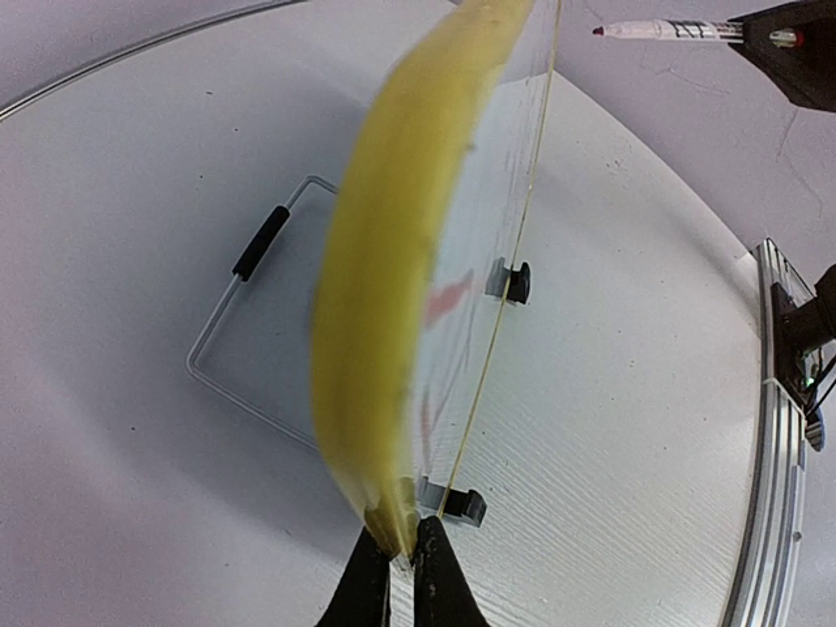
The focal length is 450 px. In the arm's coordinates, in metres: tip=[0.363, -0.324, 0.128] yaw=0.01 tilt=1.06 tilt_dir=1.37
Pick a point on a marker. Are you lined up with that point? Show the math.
Marker: pixel (657, 29)
Spot straight below the gripper: (322, 544)
Offset right in the image ≈ 0.092 m
Offset up in the image ≈ 0.180 m
Image right, in the arm's axes = (cos(yaw), sin(yaw)) = (cos(0.01), sin(0.01)) = (1.000, 0.010)
Image up, in the arm's axes = (-sin(yaw), cos(yaw)) = (-0.010, 1.000)
Move = offset right × image right + offset up × image up = 0.092 × (1.000, 0.010) + 0.180 × (-0.010, 1.000) = (0.090, 0.181) m
New position = tip + move = (0.363, -0.324) + (0.090, 0.181) = (0.453, -0.143) m
Length of the move = √(0.090² + 0.181²) = 0.202 m
Lined up (within 0.02 m)? 0.202 ≥ 0.02, so no
